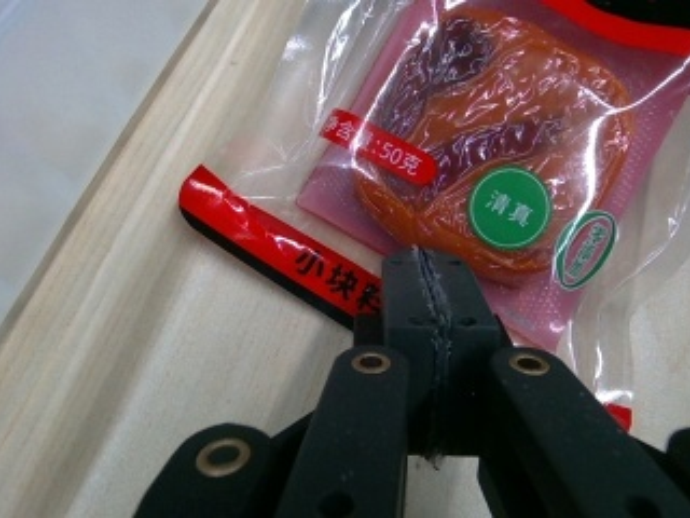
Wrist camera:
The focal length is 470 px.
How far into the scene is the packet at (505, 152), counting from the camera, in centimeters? I'd say 11.0 centimetres.
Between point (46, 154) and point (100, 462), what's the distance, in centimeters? About 6.6 centimetres.
